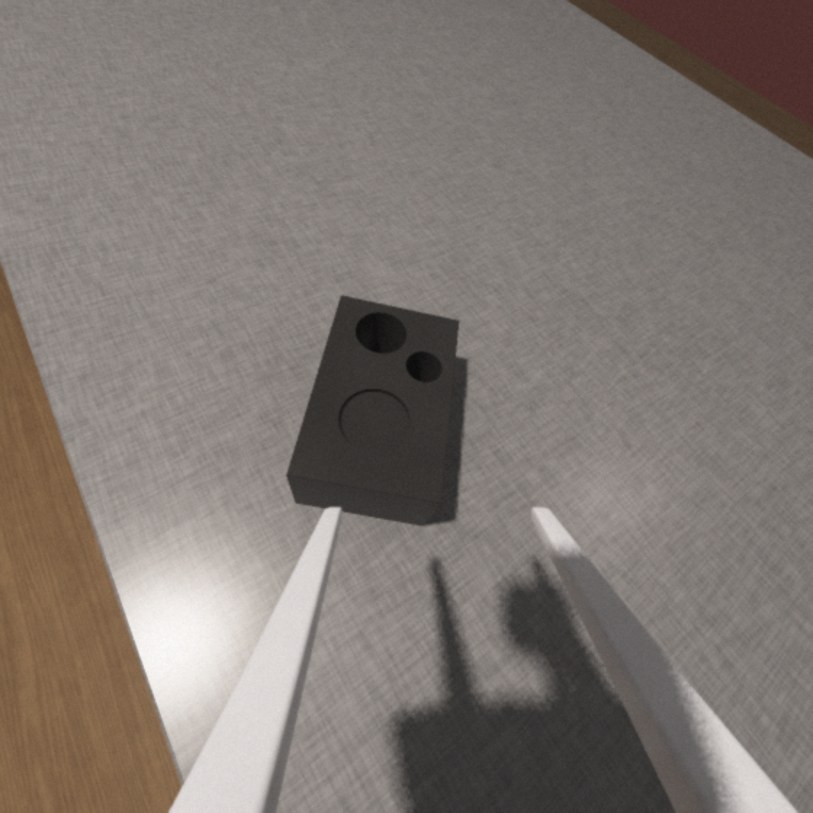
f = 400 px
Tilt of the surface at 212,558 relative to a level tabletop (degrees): 0°
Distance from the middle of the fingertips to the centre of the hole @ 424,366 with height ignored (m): 0.113 metres
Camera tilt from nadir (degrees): 30°
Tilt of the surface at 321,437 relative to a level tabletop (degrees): 0°
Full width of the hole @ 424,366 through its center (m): 0.022 metres
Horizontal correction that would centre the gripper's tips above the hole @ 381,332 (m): 0.135 metres
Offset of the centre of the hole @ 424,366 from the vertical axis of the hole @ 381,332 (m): 0.035 metres
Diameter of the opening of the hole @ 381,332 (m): 0.032 metres
